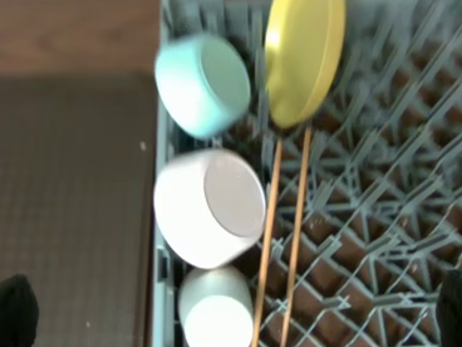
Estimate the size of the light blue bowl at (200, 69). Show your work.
Actual size ≈ 10.3 cm
Edge pixels: (181, 39), (226, 128)
Size in the image = √((226 − 181)² + (128 − 39)²) = 100 px
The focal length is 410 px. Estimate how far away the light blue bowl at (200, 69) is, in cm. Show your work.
Distance from the camera = focal length × actual size / size in the image = 410 × 10.3 / 100 = 42.2 cm
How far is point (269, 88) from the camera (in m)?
0.47
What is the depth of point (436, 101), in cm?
50.1
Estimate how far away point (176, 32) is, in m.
0.52
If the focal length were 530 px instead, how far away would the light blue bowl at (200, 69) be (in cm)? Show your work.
Distance from the camera = focal length × actual size / size in the image = 530 × 10.3 / 100 = 54.6 cm
